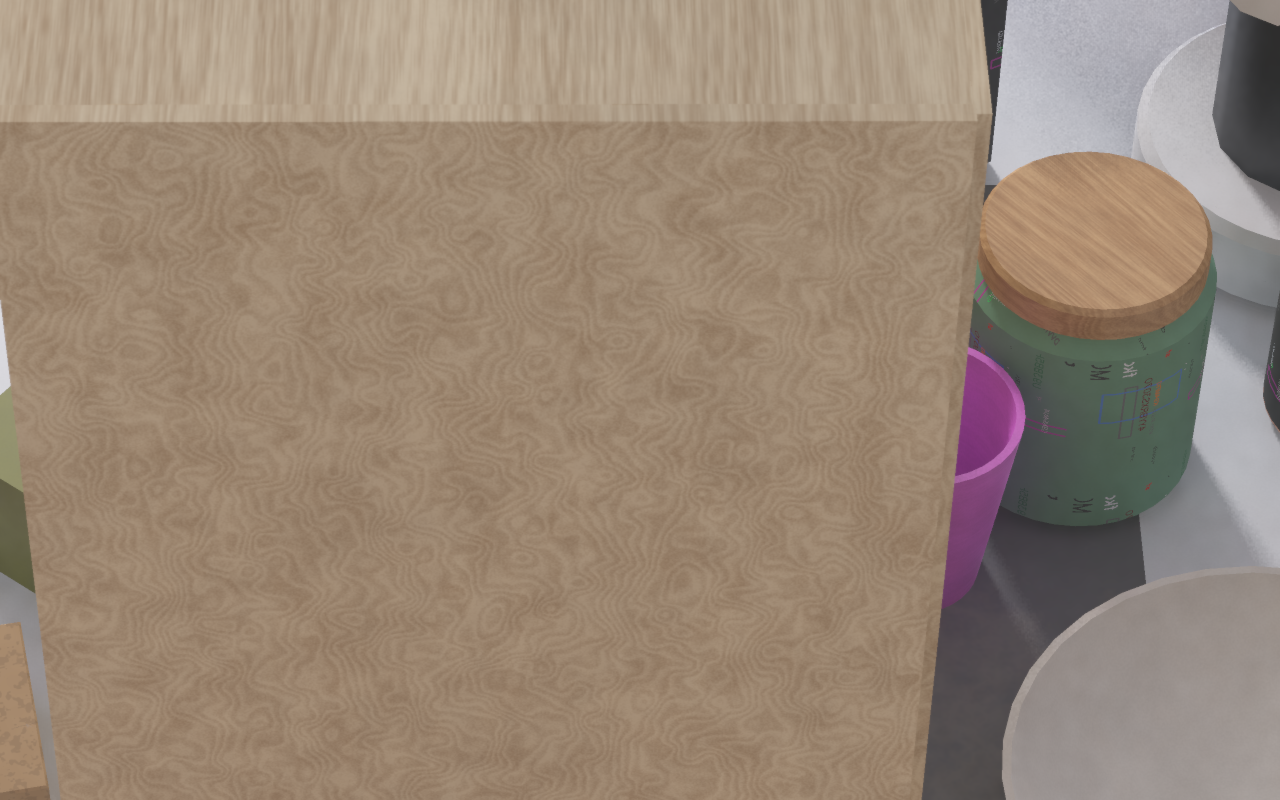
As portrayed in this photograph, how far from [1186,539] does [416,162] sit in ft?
2.255

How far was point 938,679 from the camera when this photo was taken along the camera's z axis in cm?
159.5

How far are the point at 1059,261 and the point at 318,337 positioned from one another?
57.4 cm

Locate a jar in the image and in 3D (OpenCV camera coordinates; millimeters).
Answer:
[1095, 330], at (155, -24, 1567)

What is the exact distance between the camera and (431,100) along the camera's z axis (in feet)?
3.293

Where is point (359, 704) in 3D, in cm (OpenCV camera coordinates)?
(-7.0, 7.6, 114.6)

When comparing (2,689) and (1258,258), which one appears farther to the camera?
(1258,258)

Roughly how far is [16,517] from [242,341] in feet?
1.830

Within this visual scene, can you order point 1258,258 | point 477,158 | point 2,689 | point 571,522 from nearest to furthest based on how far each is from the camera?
1. point 477,158
2. point 571,522
3. point 2,689
4. point 1258,258

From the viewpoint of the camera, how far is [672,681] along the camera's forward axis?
1.142 m

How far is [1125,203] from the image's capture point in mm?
1597

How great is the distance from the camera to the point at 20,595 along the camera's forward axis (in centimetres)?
161.4

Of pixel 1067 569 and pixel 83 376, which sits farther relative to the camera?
pixel 1067 569

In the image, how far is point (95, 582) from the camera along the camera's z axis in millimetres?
1109

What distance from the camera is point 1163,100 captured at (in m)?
1.745

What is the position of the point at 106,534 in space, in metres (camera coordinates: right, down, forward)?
(-0.127, 0.032, 1.096)

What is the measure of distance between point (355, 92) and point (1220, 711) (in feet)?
2.134

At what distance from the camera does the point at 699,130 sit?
3.287ft
